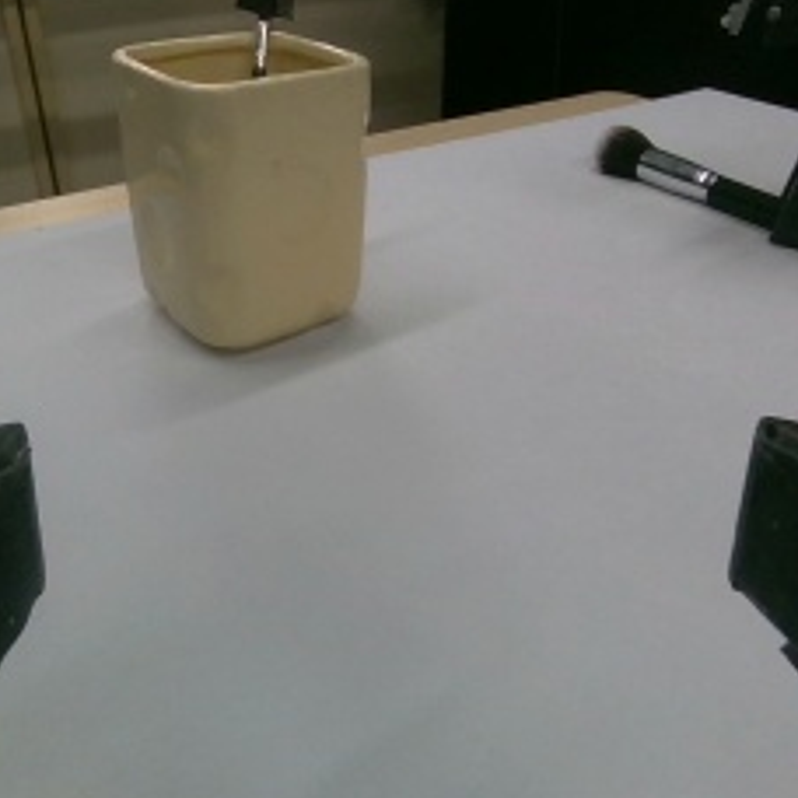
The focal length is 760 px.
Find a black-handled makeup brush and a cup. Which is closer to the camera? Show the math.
Black-handled makeup brush: pixel (694, 176), depth ≈ 45.3 cm
Cup: pixel (246, 194), depth ≈ 27.4 cm
Comparison: 27.4 < 45.3
Answer: cup
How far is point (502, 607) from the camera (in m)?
0.21
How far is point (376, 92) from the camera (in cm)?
184.4
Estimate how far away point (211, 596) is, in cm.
21.6
